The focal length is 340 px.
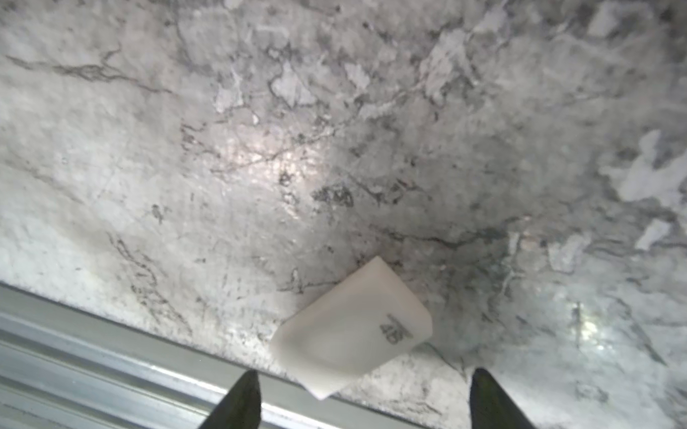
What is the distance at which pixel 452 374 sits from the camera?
0.108 metres

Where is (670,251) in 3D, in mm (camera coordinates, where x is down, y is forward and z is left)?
(9, 78, -81)

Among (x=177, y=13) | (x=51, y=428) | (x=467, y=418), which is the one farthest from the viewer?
(x=51, y=428)

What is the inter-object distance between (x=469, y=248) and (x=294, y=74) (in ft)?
0.202

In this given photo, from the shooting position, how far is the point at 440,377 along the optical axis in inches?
4.30

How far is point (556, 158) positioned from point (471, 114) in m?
0.022

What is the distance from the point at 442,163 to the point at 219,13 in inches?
2.47

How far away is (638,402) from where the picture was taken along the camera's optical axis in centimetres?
9.7

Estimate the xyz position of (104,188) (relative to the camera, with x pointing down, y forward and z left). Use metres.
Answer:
(-0.008, 0.109, 0.073)

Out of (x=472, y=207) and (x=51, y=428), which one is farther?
(x=51, y=428)

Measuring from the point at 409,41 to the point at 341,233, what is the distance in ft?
0.163

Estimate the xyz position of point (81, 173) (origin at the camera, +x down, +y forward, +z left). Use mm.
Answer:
(-12, 108, 79)

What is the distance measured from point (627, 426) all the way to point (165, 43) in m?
0.168

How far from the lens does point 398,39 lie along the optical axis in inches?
2.91

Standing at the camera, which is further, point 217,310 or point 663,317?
point 217,310

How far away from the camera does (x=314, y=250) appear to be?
3.98 inches

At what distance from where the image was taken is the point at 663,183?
73 millimetres

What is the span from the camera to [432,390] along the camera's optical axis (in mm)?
112

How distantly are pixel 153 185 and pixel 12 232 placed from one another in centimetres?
6.3

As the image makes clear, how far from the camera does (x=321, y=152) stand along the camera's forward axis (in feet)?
0.291

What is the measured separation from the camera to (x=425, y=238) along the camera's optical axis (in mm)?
92

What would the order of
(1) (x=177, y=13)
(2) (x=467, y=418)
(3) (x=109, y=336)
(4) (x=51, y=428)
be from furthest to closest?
(4) (x=51, y=428) > (3) (x=109, y=336) > (2) (x=467, y=418) > (1) (x=177, y=13)
